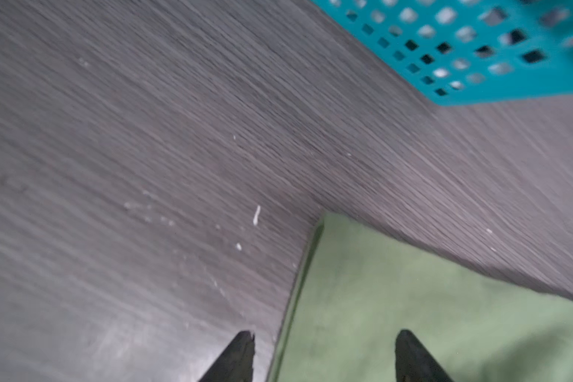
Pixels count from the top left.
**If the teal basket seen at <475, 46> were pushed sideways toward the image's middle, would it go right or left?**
Left

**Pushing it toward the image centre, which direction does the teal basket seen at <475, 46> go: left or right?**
Left

